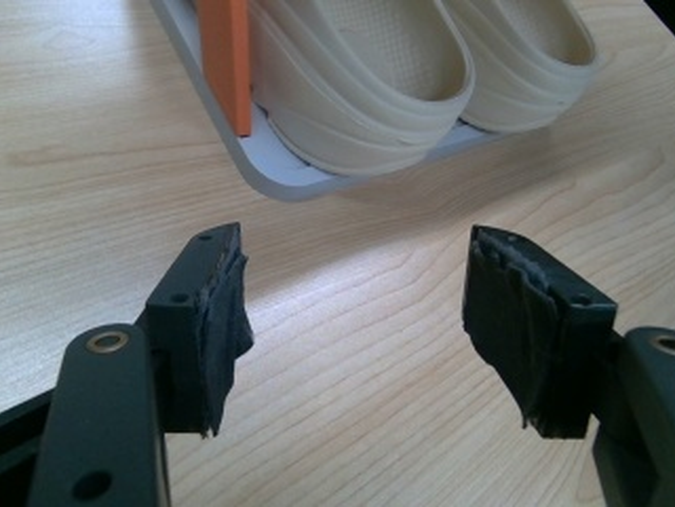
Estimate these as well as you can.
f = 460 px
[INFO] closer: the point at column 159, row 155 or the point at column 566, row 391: The point at column 566, row 391.
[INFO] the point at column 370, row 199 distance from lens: 232 mm.
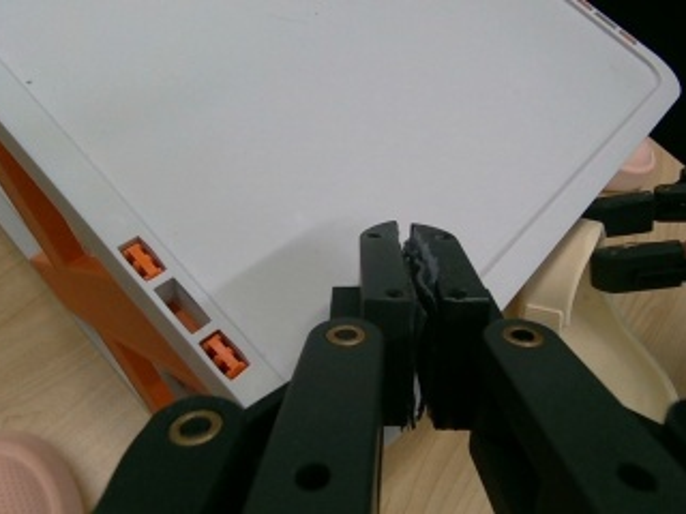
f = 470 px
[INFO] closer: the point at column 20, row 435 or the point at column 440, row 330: The point at column 440, row 330.
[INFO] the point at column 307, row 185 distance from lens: 123 mm.
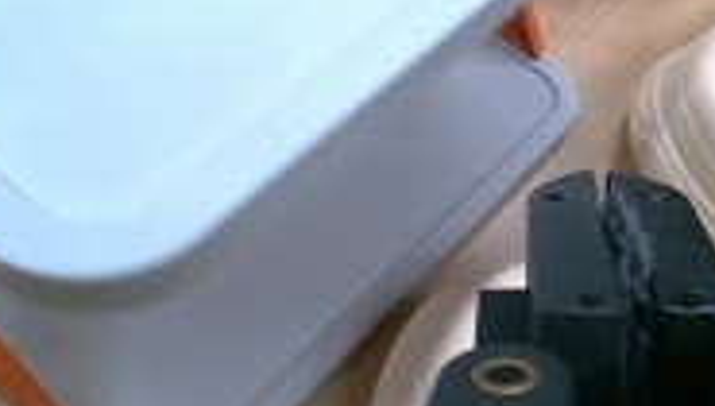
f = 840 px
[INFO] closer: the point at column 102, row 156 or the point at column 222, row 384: The point at column 102, row 156.
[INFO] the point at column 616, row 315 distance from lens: 73 mm.
